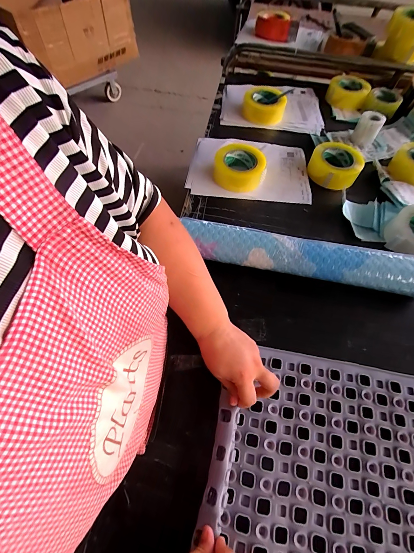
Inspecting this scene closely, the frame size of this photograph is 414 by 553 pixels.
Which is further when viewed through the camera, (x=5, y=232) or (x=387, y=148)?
(x=387, y=148)

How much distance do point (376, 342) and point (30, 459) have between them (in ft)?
1.731

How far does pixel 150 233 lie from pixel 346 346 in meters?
0.395

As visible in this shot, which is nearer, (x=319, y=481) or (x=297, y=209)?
(x=319, y=481)

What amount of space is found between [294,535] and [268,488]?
0.187 feet

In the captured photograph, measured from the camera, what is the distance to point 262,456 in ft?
1.247

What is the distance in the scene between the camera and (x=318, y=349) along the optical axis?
46.6 centimetres

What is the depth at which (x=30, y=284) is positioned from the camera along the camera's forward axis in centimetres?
17.0

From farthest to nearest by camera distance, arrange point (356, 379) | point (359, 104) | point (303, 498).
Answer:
point (359, 104), point (356, 379), point (303, 498)

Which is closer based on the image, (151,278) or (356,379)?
(151,278)

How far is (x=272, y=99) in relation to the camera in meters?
0.861

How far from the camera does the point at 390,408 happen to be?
0.422 meters

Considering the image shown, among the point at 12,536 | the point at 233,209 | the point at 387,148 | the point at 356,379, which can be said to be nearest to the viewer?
the point at 12,536

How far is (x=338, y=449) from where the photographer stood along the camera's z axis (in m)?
0.390

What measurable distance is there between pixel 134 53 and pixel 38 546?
2.551 meters

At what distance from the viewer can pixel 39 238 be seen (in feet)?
0.578

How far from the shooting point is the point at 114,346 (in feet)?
0.752

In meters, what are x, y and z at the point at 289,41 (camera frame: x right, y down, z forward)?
(0.316, -0.899, 1.028)

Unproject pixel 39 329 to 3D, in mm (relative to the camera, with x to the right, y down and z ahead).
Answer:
(-112, 35, 175)

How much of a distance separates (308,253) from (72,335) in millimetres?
417

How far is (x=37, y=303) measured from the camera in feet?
0.570

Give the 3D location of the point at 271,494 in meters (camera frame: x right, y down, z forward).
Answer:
(0.087, 0.298, 0.358)

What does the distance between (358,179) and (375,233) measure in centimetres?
20.6
